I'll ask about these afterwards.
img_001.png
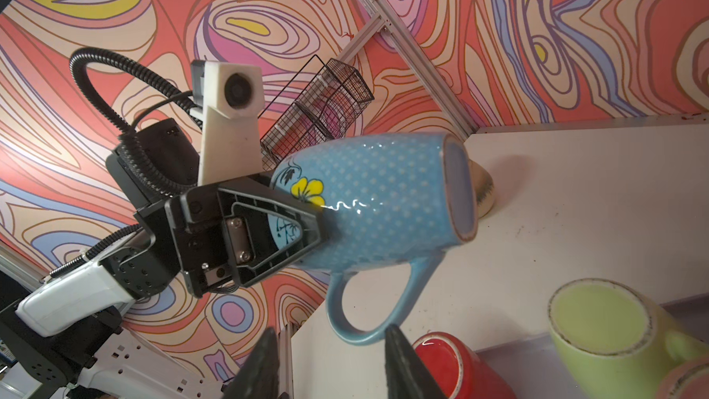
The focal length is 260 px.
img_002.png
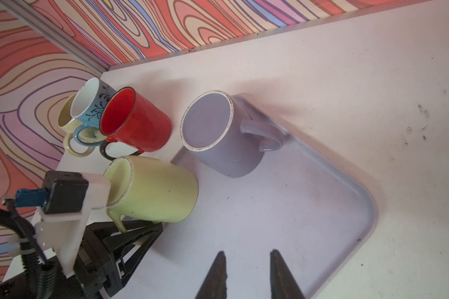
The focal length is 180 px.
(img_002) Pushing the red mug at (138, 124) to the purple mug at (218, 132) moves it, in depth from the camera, closer
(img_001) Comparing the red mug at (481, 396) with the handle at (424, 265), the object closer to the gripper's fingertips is the handle.
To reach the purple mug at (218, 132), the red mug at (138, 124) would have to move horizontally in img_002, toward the right.
